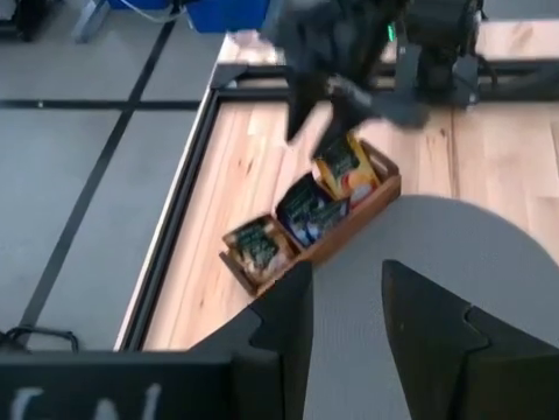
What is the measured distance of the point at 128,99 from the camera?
6.833 ft

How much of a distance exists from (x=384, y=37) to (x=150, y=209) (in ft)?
4.97

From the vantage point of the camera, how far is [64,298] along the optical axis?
157.0 cm

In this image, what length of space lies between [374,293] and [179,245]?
28.5 centimetres

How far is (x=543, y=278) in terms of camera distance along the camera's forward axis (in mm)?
420

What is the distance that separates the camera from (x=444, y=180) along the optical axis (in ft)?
1.68

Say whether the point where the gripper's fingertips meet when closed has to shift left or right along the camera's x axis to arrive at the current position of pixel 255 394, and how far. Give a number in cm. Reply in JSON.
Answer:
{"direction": "left", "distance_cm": 2.3}

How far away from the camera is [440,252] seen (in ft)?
1.53

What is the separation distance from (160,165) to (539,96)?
1.58 meters

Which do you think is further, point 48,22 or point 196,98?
point 48,22

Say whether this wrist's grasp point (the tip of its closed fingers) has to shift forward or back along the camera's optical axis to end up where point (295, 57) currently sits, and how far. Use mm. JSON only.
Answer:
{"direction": "forward", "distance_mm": 239}

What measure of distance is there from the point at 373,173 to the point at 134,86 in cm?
197.8

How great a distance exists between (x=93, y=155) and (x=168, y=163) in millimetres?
420

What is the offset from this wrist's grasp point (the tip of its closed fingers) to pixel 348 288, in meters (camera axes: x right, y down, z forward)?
(0.068, 0.080, 0.364)

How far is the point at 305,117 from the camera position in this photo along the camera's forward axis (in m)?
0.39

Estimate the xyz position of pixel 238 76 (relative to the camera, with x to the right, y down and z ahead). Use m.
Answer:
(-0.071, -0.235, 0.675)

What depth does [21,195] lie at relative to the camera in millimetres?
1906

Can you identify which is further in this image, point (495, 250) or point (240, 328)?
point (495, 250)

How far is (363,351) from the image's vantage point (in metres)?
0.43

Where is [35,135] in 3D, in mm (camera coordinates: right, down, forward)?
(-1274, -388, 2096)

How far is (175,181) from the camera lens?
1.971ft

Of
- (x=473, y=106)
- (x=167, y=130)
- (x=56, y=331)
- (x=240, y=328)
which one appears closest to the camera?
(x=240, y=328)

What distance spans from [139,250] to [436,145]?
1.35m

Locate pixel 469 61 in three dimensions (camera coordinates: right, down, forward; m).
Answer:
(0.292, -0.228, 0.551)

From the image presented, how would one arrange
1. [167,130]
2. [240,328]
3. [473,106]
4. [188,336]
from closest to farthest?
[240,328]
[188,336]
[473,106]
[167,130]

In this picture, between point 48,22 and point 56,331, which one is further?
point 48,22

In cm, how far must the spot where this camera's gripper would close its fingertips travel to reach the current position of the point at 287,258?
35.7
